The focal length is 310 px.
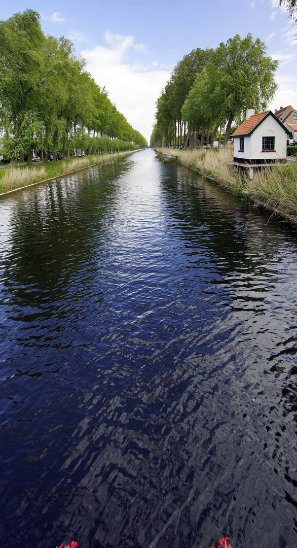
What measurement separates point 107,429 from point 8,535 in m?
1.54

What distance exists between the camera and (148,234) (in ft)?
46.6

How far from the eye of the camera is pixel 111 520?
131 inches

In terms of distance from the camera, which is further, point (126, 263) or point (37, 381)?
point (126, 263)

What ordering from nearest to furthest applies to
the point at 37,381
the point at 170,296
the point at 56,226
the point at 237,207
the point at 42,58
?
the point at 37,381, the point at 170,296, the point at 56,226, the point at 237,207, the point at 42,58

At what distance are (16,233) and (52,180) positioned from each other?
20.9 metres

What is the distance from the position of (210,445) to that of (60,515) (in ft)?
6.34

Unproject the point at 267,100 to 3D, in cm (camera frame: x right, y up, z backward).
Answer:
(1312, 1908, -3416)

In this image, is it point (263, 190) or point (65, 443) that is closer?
point (65, 443)

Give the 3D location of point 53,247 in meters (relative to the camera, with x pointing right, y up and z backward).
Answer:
(-3.75, 1.06, -12.33)

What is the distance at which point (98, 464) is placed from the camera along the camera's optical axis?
3908 mm

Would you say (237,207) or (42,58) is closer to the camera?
(237,207)

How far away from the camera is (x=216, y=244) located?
12086 mm

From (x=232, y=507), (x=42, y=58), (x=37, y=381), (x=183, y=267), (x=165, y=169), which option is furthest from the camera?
(x=165, y=169)

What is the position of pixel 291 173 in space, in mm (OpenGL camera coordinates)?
(7149, 4998, -15516)

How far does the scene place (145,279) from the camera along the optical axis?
30.3 ft

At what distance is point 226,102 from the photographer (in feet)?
108

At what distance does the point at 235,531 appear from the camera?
3154mm

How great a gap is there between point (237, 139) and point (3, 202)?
19.1m

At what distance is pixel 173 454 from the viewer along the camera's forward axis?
397cm

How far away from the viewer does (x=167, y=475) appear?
3.72m

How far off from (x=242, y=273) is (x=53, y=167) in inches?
1365

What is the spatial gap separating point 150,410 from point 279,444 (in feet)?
5.88
